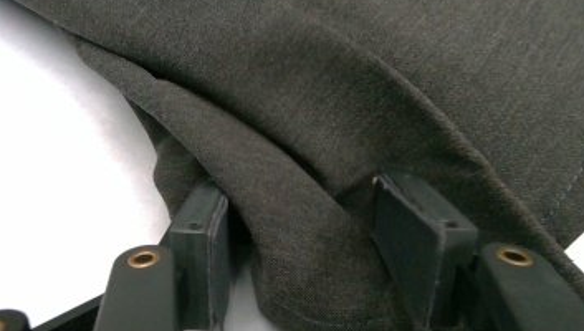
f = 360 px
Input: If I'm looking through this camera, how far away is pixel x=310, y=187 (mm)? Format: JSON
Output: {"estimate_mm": 98}
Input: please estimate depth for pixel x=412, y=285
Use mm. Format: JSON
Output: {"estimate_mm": 80}
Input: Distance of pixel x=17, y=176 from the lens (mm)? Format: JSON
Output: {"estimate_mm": 131}
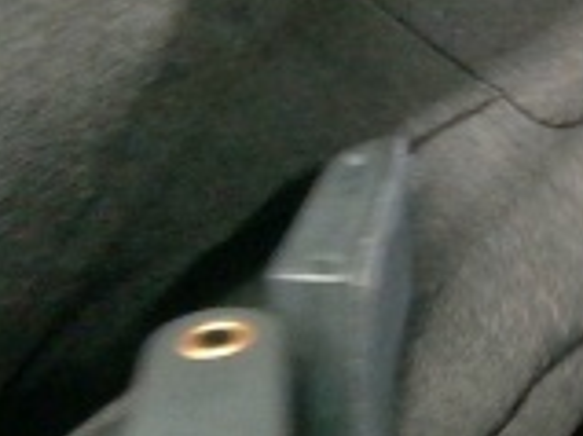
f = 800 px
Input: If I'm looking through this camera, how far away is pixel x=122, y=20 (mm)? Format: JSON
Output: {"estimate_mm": 80}
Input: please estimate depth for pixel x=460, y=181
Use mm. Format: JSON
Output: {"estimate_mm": 106}
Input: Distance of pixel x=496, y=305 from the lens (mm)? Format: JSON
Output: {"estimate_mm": 93}
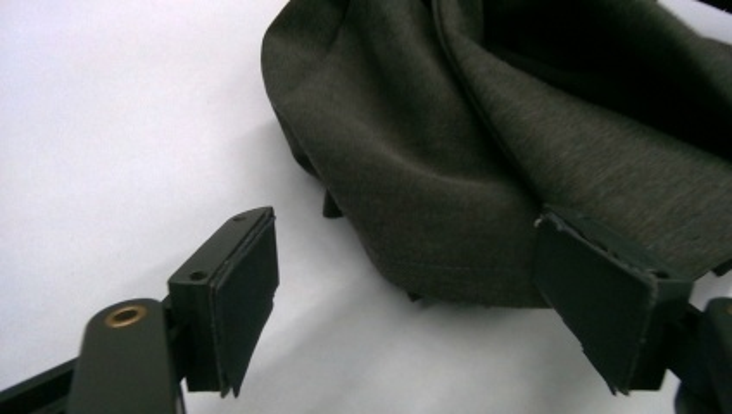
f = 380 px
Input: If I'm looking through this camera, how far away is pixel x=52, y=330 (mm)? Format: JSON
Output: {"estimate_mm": 124}
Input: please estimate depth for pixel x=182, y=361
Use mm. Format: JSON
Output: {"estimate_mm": 65}
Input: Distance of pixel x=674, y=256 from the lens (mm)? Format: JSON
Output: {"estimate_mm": 96}
